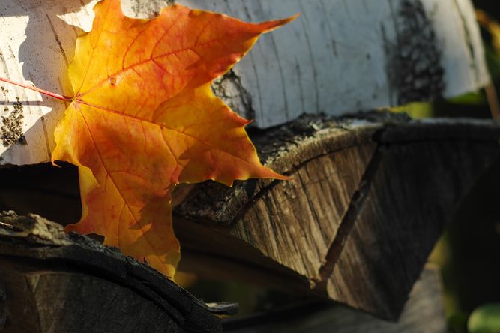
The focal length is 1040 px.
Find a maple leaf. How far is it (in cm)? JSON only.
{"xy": [146, 119], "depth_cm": 51.7}
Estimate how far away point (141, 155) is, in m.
0.52
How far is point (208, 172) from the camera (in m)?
0.51
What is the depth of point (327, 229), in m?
0.59
